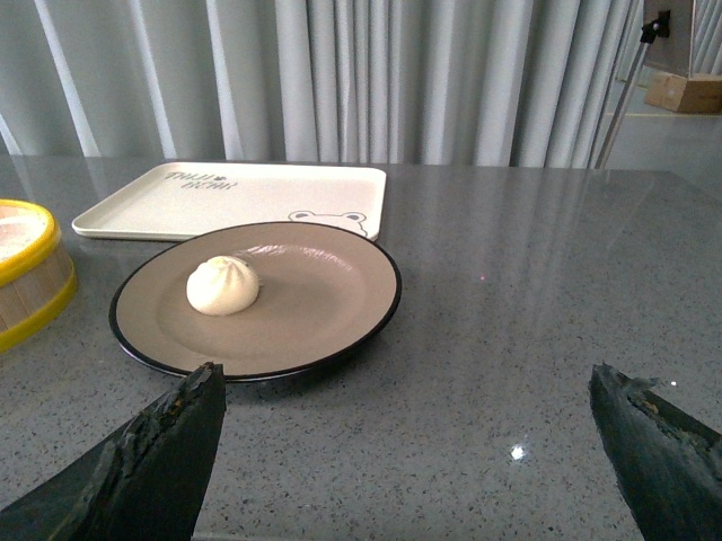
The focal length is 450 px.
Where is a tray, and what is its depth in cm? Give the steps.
Position in the image: (182, 200)
Endpoints: (102, 201), (382, 201)
Size in pixels = 382 − 102 = 280 px
Physical size ≈ 37.6 cm
Depth = focal length × physical size / size in pixels = 450 × 37.6 / 280 = 60.4 cm
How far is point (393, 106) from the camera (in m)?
0.732
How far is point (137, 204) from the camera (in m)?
0.619
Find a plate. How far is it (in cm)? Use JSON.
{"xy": [329, 293], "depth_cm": 39.0}
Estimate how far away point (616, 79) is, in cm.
72.4
